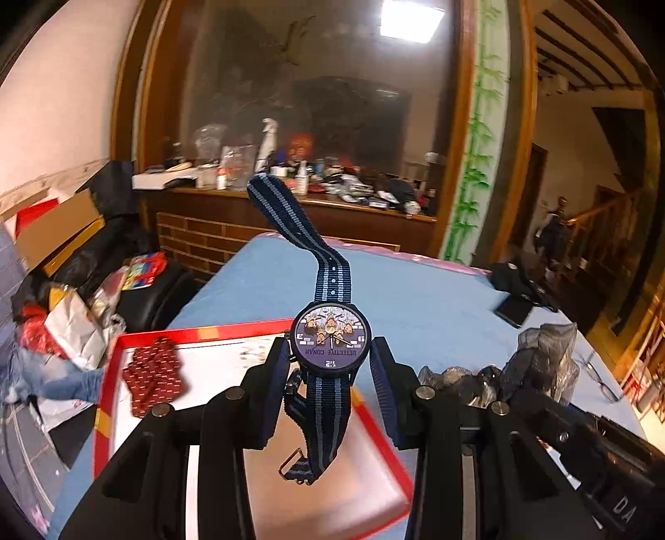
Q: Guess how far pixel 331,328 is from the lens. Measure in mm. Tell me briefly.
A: Depth: 124 millimeters.
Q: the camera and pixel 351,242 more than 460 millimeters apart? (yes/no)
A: yes
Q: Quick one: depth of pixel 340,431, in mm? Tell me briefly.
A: About 108 millimeters from the camera.
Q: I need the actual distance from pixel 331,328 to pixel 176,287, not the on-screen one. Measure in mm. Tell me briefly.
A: Close to 921 millimeters.
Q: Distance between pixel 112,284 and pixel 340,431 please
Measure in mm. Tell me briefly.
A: Somewhere around 972 millimeters.
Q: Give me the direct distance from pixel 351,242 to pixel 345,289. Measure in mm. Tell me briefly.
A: Around 683 millimeters, point to point.
